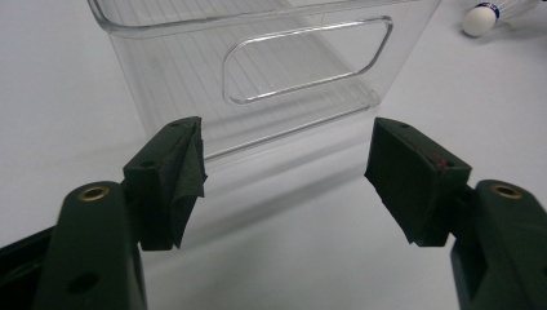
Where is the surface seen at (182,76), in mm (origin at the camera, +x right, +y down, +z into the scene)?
(-35, -30, 106)

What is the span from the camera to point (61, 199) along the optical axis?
0.427ft

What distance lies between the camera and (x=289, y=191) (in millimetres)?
150

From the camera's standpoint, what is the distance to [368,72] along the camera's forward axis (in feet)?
0.54

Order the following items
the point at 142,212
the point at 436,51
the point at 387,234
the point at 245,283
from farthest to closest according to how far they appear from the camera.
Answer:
the point at 436,51, the point at 387,234, the point at 245,283, the point at 142,212

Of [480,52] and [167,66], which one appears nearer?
[167,66]

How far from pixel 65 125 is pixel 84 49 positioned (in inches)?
2.73

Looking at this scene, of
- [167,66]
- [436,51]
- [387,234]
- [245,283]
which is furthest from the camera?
[436,51]

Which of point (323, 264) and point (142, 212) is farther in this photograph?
point (323, 264)

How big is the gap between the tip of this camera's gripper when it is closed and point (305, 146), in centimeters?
6.3

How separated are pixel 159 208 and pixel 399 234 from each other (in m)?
0.12

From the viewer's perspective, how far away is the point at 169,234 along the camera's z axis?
7.9 centimetres

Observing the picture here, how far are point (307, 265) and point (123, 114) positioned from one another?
0.436ft

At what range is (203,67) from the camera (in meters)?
0.11

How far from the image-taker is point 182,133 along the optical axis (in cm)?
9.2

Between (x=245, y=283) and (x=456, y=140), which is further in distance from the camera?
(x=456, y=140)

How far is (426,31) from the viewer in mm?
271

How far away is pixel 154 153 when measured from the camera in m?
0.08

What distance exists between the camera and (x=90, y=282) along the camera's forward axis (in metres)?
0.05

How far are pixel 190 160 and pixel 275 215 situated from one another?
6.2 centimetres

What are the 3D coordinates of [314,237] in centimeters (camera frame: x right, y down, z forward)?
(2.0, 4.0, 13.7)

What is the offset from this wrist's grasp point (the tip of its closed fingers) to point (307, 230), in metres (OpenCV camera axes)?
(0.012, 0.042, 0.031)

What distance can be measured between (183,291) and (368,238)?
0.09 meters

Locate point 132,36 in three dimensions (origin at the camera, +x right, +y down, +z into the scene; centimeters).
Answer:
(-4.2, -3.5, 8.2)

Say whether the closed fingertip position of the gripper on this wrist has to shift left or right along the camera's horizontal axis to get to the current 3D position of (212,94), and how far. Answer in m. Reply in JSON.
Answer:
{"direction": "left", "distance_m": 0.032}

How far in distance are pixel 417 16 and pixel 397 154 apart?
0.09 m

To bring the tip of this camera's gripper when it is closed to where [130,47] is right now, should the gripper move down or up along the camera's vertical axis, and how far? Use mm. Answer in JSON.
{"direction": "up", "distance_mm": 29}
